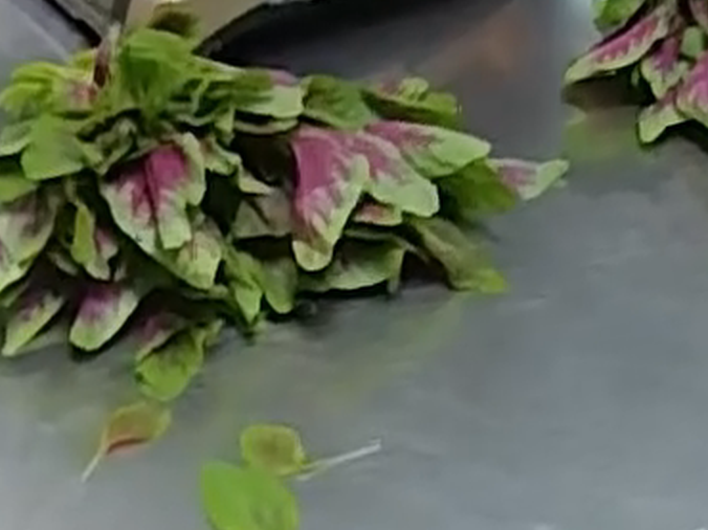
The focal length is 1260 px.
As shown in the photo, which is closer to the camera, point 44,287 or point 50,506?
point 50,506

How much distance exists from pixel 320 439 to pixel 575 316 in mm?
169

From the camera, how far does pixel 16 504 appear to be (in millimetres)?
621

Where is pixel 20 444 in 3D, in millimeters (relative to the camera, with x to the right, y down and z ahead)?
(-168, 91, 648)

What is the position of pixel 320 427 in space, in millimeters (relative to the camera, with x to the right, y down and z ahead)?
(-17, 83, 651)

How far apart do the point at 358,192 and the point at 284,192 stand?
0.056 metres

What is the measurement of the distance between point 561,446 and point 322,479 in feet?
0.396

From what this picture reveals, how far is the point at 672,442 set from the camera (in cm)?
63.0

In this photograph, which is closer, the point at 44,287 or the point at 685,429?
the point at 685,429

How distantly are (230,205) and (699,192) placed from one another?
303mm

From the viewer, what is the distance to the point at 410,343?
71.2cm

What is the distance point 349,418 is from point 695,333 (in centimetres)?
20.1

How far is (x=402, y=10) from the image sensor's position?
1.003 m

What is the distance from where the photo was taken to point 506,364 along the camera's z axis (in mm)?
686

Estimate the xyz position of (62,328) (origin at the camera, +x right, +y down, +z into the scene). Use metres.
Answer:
(-0.164, 0.035, 0.718)

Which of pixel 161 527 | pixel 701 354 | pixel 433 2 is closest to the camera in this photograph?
pixel 161 527

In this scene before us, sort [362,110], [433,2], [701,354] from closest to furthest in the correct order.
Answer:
[701,354] → [362,110] → [433,2]

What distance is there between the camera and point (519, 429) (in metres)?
0.647

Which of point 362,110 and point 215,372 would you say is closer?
point 215,372

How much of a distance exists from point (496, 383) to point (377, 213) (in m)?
0.115

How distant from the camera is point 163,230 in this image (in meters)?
0.645

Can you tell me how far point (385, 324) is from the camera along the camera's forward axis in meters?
0.723

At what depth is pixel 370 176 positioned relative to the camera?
27.62 inches
